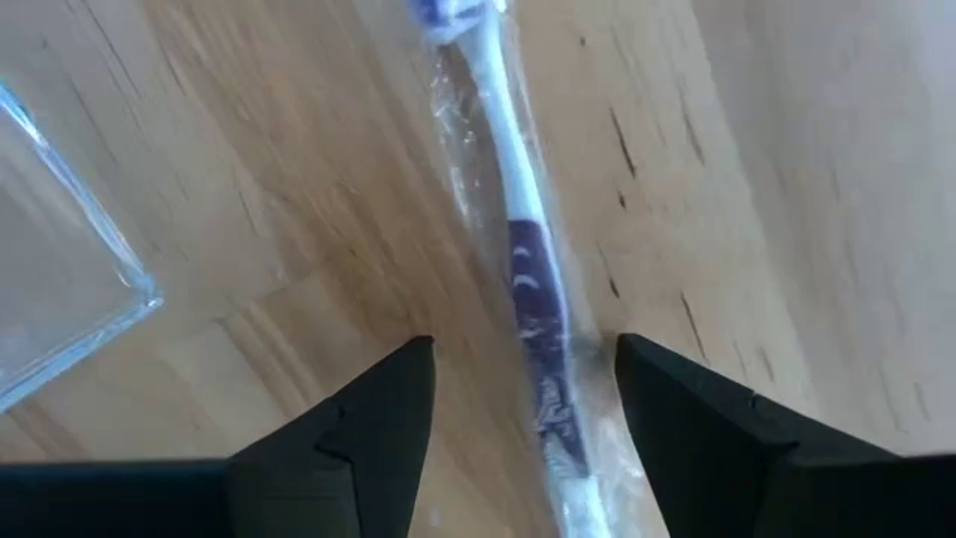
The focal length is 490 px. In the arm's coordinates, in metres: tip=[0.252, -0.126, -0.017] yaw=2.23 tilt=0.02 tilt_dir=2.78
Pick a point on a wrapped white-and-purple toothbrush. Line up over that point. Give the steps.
Wrapped white-and-purple toothbrush: at (523, 269)
Spot straight below the gripper: (534, 350)
Offset right in the image: about -0.003 m
Offset up in the image: about 0.020 m
Image right, in the arm's axes = (cos(yaw), sin(yaw)) = (cos(2.23), sin(2.23)) = (-0.612, 0.790)
Image up, in the arm's axes = (-sin(yaw), cos(yaw)) = (-0.790, -0.612)
Move = offset right * image right + offset up * image up = -0.003 * (-0.612, 0.790) + 0.020 * (-0.790, -0.612) = (-0.014, -0.015) m
Goal = tip + move = (0.252, -0.126) + (-0.014, -0.015) = (0.238, -0.141) m
Distance to move = sqrt((-0.014)^2 + (-0.015)^2) = 0.021 m
Already lined up (within 0.02 m)? 0.021 >= 0.02, so no
